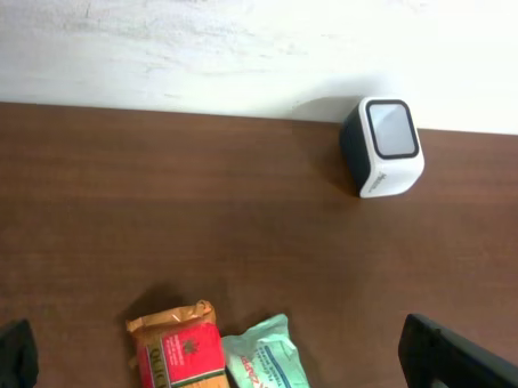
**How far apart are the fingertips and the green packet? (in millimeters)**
The fingertips are 293 millimeters from the green packet.

